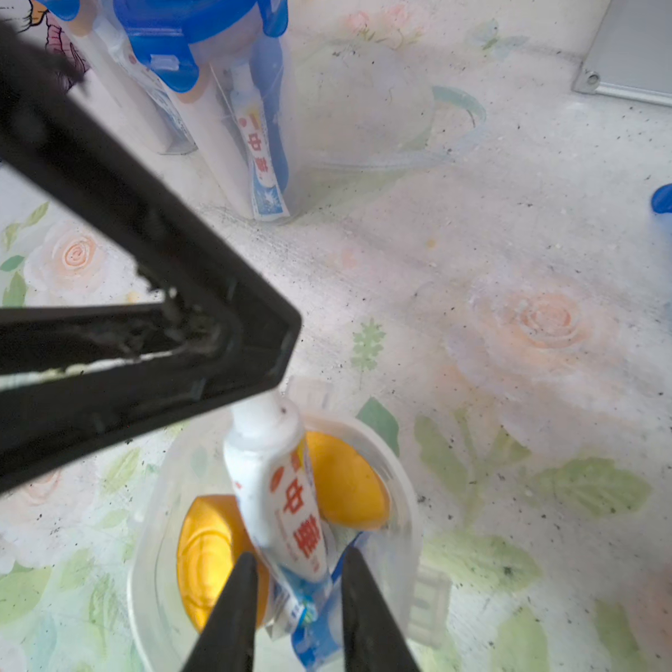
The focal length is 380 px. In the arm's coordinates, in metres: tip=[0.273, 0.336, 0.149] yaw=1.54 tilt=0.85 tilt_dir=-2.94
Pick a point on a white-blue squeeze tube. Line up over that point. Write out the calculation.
White-blue squeeze tube: pixel (271, 482)
Going straight down, the gripper lands at: (355, 529)
Gap right in the picture ≈ -0.004 m
Gap up in the picture ≈ 0.019 m
Picture right, in the arm's axes = (cos(yaw), sin(yaw)) = (cos(1.54), sin(1.54)) = (0.031, 1.000)
Picture up, in the arm's axes = (-sin(yaw), cos(yaw)) = (-1.000, 0.031)
Move = gap right × picture right + gap up × picture up = -0.004 × (0.031, 1.000) + 0.019 × (-1.000, 0.031) = (-0.019, -0.003) m
New position = tip + move = (0.273, 0.336) + (-0.019, -0.003) = (0.254, 0.333) m
Distance to move = √((-0.019)² + (-0.003)²) = 0.019 m
Lined up before the move (within 0.02 m)? 0.019 < 0.02, so yes
